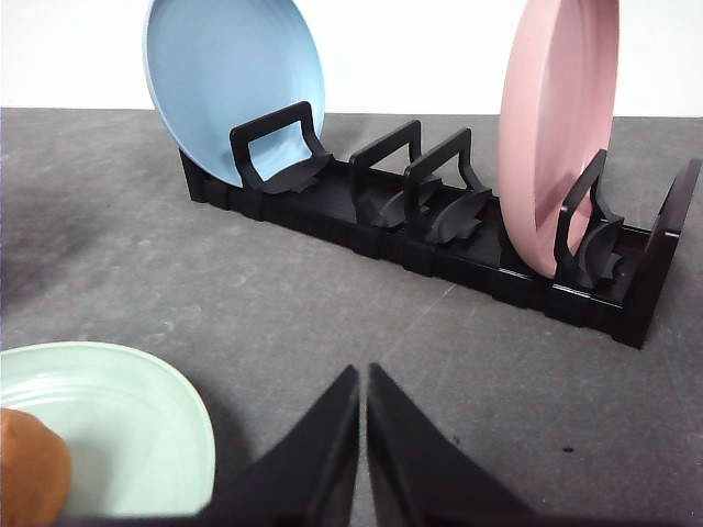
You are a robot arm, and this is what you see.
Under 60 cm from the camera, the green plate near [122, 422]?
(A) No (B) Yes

B

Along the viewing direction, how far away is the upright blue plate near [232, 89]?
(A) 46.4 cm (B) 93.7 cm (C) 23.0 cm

A

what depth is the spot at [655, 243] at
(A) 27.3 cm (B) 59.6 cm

A

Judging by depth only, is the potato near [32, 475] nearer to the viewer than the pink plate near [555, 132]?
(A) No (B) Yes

B

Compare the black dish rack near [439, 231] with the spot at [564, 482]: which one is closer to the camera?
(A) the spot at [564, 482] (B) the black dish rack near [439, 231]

A

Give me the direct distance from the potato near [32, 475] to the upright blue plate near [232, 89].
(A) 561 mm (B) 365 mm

B

